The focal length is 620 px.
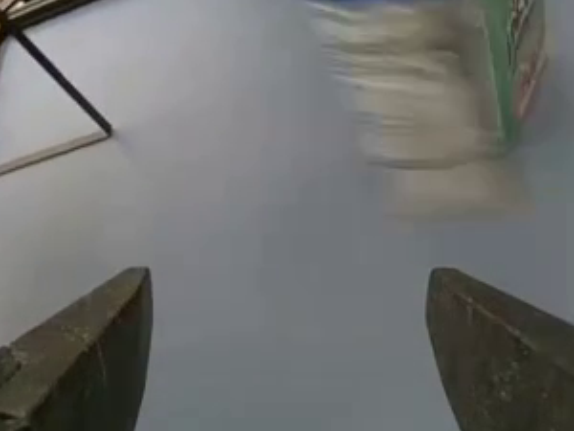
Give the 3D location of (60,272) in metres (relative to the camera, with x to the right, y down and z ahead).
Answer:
(-0.170, 0.043, 0.453)

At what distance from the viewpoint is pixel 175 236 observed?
1.400 feet

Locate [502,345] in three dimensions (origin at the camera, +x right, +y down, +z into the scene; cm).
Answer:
(2.8, 1.7, 8.5)

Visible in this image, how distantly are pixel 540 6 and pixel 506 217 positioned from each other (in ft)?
0.390

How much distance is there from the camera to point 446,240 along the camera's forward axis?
0.347 m

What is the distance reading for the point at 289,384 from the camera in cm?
33.9

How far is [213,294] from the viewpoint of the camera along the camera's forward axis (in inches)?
15.28

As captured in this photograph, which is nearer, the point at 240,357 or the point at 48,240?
the point at 240,357

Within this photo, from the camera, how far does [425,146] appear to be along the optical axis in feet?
0.591

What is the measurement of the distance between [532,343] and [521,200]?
0.924 ft

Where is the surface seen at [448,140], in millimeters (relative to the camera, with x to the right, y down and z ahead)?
(45, -21, 179)

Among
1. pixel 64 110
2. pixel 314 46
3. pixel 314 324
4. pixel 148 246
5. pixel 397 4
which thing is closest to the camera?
pixel 397 4

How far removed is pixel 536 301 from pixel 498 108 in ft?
0.327

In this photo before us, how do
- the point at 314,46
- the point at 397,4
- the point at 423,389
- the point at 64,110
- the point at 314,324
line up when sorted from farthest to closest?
the point at 64,110
the point at 314,46
the point at 314,324
the point at 423,389
the point at 397,4

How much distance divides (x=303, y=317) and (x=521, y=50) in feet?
0.608

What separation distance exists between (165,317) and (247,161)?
12.2 centimetres

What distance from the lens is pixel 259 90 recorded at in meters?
0.473

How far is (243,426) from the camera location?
0.335 meters

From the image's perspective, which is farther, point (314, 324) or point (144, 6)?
point (144, 6)

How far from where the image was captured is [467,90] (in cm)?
17.0

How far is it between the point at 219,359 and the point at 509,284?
0.538 ft

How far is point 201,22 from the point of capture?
1.808ft
